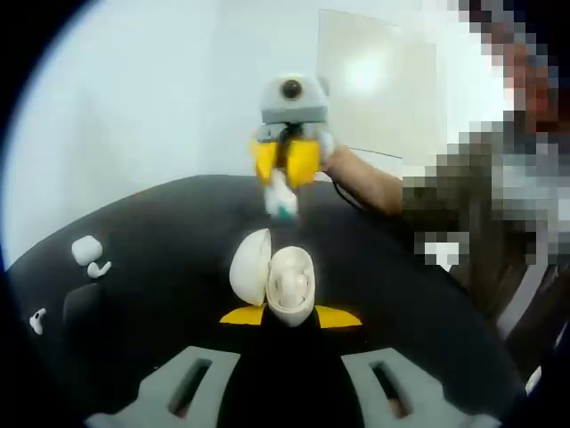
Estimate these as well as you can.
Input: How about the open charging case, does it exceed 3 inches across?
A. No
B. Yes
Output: A. No
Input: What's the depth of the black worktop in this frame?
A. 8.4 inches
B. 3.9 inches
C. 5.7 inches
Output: C. 5.7 inches
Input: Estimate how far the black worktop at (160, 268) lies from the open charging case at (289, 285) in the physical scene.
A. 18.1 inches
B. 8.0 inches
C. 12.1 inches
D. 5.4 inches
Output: D. 5.4 inches
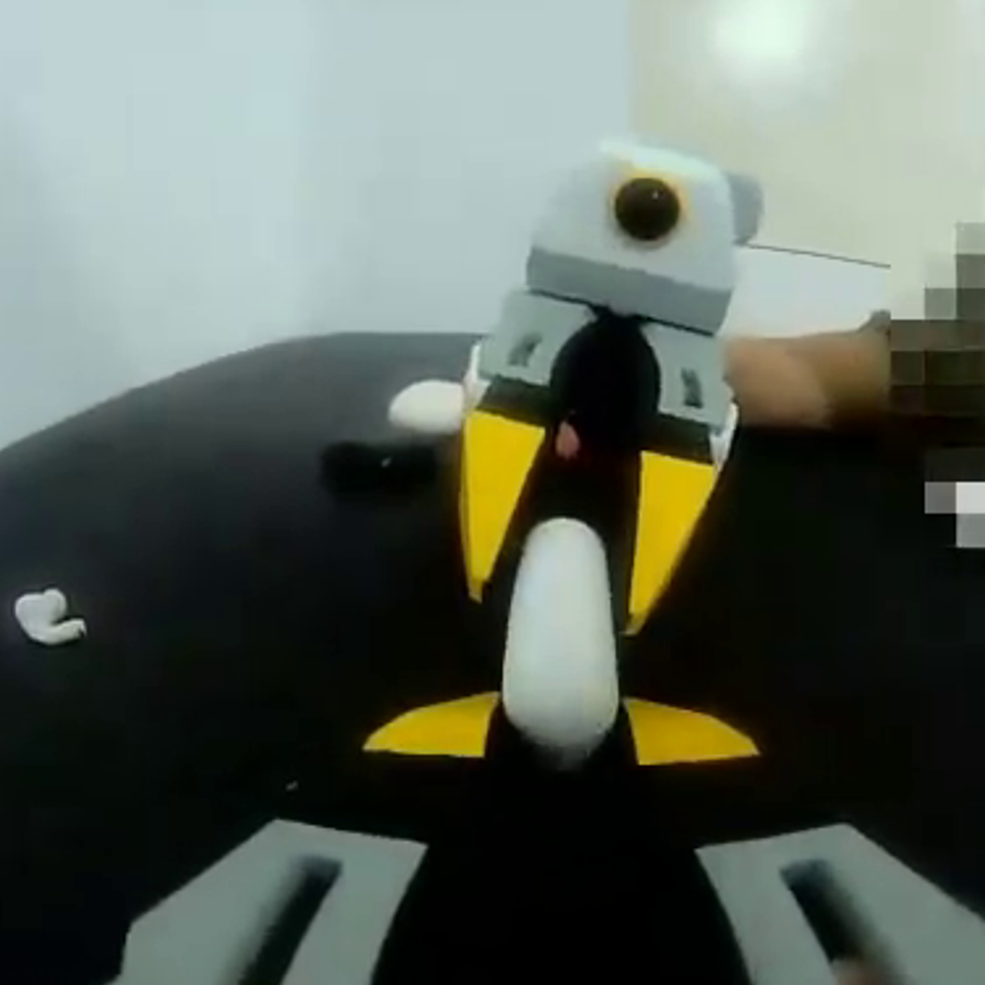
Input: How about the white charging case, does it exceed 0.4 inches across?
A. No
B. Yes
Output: B. Yes
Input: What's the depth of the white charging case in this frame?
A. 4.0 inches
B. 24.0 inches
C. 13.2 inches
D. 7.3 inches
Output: A. 4.0 inches
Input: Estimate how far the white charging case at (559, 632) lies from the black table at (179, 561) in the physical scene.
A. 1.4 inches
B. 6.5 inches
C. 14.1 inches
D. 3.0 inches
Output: B. 6.5 inches
